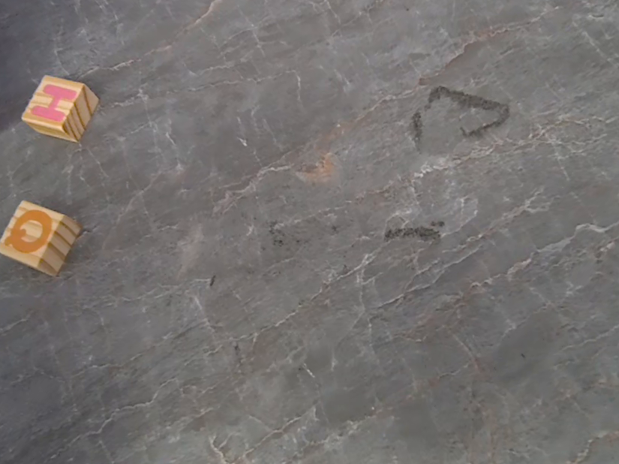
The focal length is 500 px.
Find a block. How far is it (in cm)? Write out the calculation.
Pixel: (41, 234)
Opposite edges: (10, 223), (67, 252)
Apparent size = sqrt((67 - 10)^2 + (252 - 223)^2) = 64 px
Actual size: about 3.3 cm
Distance = focal length * actual size / apparent size = 500 * 3.3 / 64 = 25.8 cm
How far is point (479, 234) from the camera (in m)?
0.239
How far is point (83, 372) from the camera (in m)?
0.252
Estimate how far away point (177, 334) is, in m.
0.250
